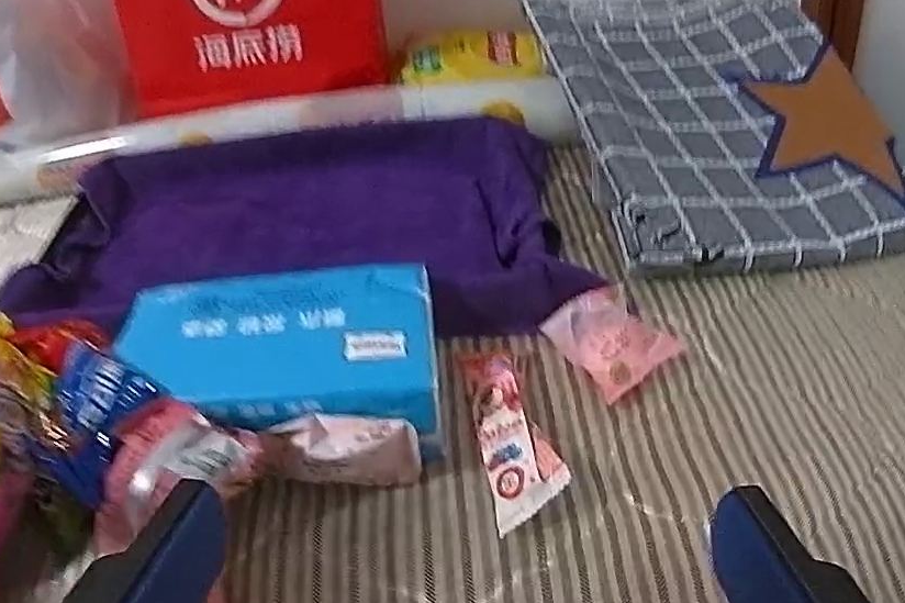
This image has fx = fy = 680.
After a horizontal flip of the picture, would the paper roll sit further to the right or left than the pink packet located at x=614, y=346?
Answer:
right
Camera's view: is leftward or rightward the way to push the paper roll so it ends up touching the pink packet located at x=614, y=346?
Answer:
rightward
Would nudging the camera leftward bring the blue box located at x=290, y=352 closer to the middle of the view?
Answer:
yes
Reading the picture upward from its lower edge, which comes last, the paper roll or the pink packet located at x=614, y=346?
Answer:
the paper roll
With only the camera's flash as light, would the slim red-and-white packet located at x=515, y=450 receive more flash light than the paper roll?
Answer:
yes
